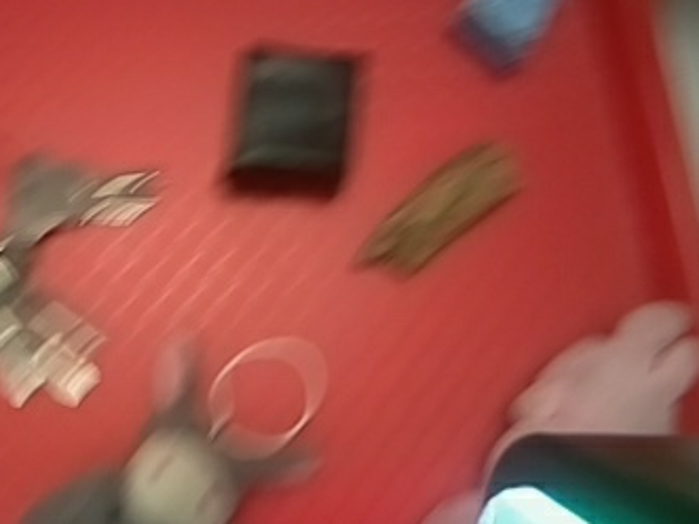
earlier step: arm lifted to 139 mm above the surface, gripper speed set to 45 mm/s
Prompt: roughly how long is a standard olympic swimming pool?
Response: 50 metres

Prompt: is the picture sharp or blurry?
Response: blurry, with motion blur

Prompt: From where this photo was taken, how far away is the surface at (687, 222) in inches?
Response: Approximately 10.7 inches

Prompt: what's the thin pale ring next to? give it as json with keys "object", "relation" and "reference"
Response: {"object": "thin pale ring", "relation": "next to", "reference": "grey plush toy"}

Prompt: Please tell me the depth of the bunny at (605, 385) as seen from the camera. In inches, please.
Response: Approximately 9.3 inches

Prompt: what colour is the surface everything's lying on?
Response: the surface is red.

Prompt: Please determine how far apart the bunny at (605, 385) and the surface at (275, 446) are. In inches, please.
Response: Approximately 4.2 inches

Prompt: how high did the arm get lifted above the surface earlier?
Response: it was lifted to 139 mm above the surface.

